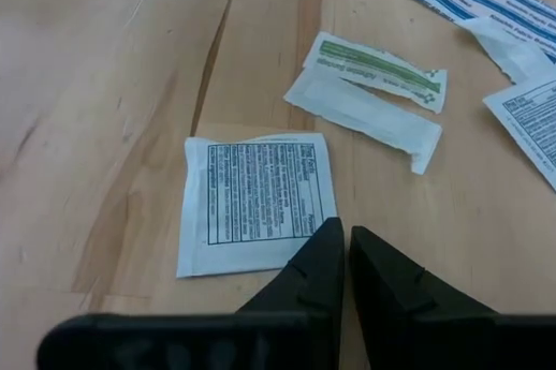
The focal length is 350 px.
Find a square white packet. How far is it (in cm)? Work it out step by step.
Pixel: (254, 202)
Edges: (182, 207), (335, 200)
Span in the image = √((335 − 182)² + (207 − 200)²) = 153 px
True span ≈ 4.2 cm
Distance from the camera = focal length × true span ÷ span in the image = 350 × 4.2 ÷ 153 = 9.6 cm
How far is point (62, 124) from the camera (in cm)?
10.1
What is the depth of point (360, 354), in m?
0.087
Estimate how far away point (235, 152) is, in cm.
10.2
